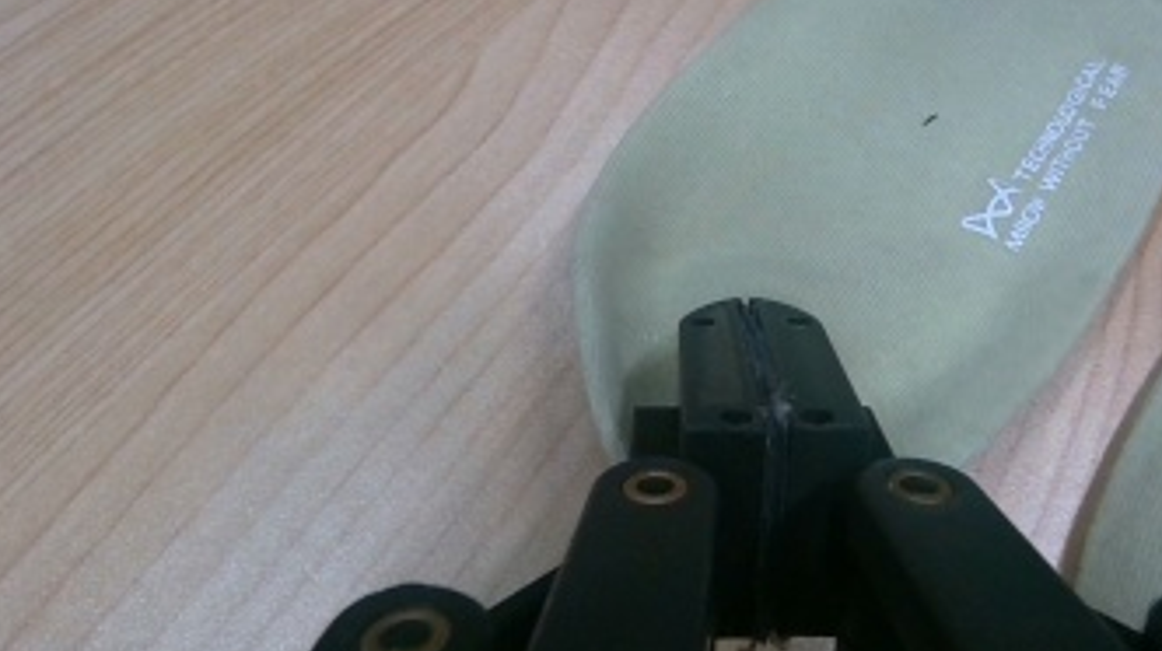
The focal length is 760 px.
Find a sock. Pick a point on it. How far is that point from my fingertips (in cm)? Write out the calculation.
Where the fingertips would meet: pixel (737, 394), depth ≈ 11.4 cm
Sock: pixel (897, 166), depth ≈ 11.4 cm
Ahead = object depth − fingertip depth = 11.4 − 11.4 = 0.0 cm
Right of the fingertips ≈ 2.4 cm
Down from the fingertips ≈ -3.4 cm
Straight-line distance = √(ahead² + right² + down²) = √(0.0² + 2.4² + (-3.4)²) = 4.2 cm
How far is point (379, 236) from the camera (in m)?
0.126
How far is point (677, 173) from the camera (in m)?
0.113
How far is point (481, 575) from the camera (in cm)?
10.4
